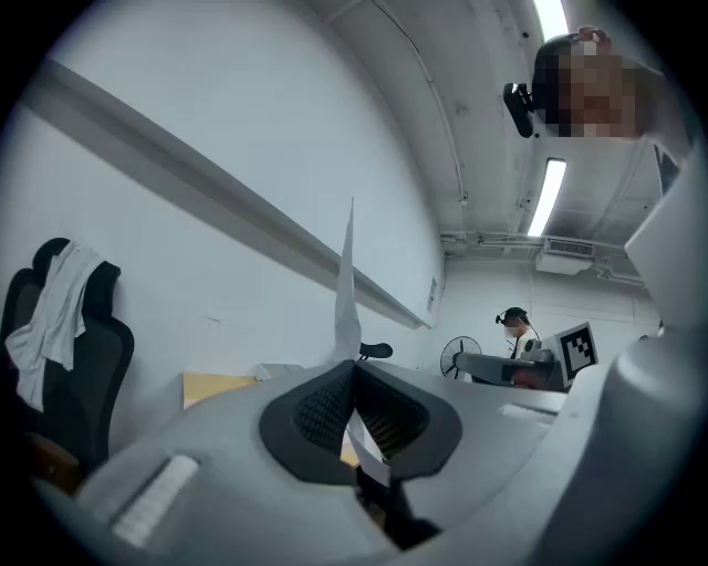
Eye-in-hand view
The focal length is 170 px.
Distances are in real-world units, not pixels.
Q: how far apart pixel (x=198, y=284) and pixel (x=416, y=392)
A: Looks like 794 mm.
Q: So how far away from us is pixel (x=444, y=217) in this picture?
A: Its depth is about 2695 mm.
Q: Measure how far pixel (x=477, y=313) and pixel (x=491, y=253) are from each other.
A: About 1499 mm apart.
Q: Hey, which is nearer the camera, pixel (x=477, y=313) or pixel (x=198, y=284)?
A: It looks like pixel (x=198, y=284) is nearer.
